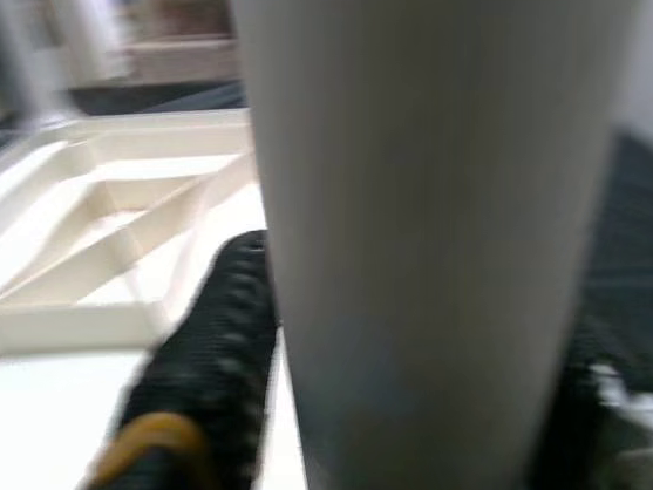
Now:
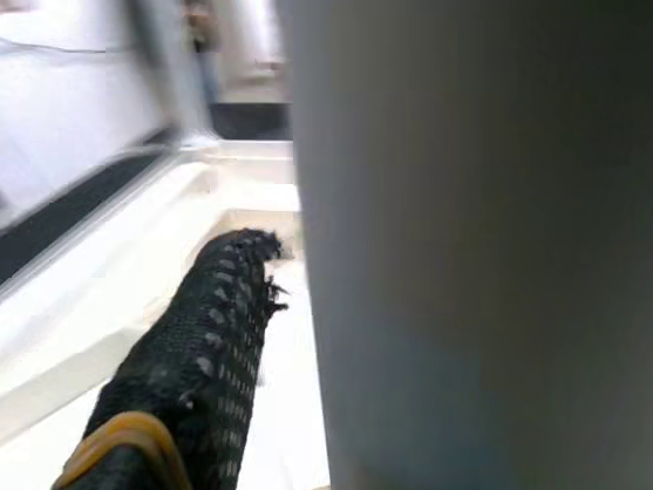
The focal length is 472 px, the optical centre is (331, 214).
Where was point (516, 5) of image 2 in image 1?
out of view
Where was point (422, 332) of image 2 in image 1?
out of view
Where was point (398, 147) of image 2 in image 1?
out of view
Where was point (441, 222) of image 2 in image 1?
out of view
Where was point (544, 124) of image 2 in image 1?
out of view
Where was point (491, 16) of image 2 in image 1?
out of view
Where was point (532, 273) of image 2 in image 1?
out of view
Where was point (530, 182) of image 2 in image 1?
out of view
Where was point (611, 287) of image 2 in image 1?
out of view
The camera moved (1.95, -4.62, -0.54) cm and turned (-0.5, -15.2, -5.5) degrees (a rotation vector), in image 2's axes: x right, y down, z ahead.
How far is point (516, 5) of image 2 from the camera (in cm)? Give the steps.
In image 1: out of view, so can't triangulate
Estimated depth ≈ 3.7 cm
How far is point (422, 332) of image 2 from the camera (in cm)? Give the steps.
In image 1: out of view, so can't triangulate
Estimated depth ≈ 5.2 cm
